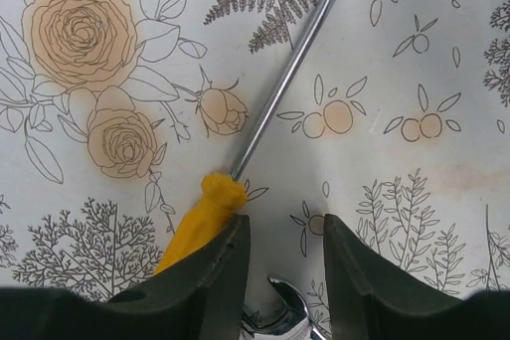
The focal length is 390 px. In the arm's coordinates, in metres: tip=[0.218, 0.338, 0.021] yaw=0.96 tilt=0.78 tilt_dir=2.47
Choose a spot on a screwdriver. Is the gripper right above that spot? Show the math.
Screwdriver: pixel (224, 195)
Where the gripper would land: (285, 221)
Offset right in the image ≈ -0.023 m
Offset up in the image ≈ 0.012 m
Image right, in the arm's axes = (cos(yaw), sin(yaw)) = (cos(0.96), sin(0.96)) = (0.574, 0.819)
Image up, in the arm's axes = (-sin(yaw), cos(yaw)) = (-0.819, 0.574)
Move = offset right × image right + offset up × image up = -0.023 × (0.574, 0.819) + 0.012 × (-0.819, 0.574) = (-0.023, -0.012) m
Target = tip + move = (0.218, 0.338) + (-0.023, -0.012) = (0.195, 0.326) m
Length of the move = √((-0.023)² + (-0.012)²) = 0.026 m
Lined up (within 0.02 m)? 0.026 ≥ 0.02, so no
